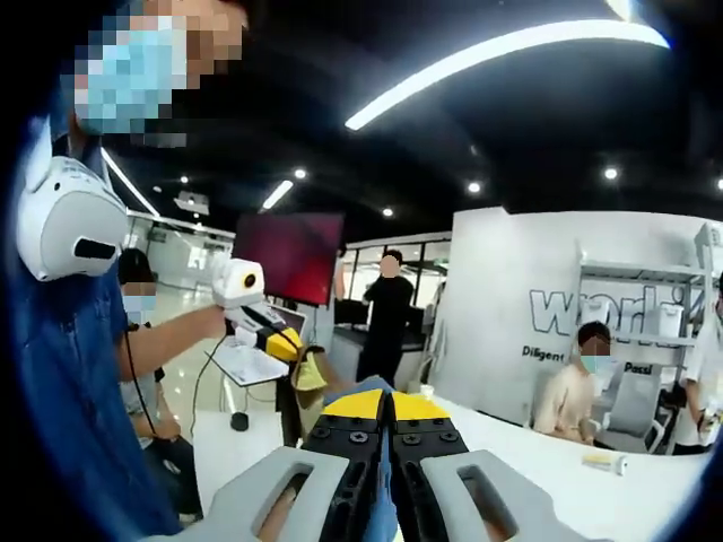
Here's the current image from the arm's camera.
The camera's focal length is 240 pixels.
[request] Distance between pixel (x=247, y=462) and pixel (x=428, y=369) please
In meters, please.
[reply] 2.657
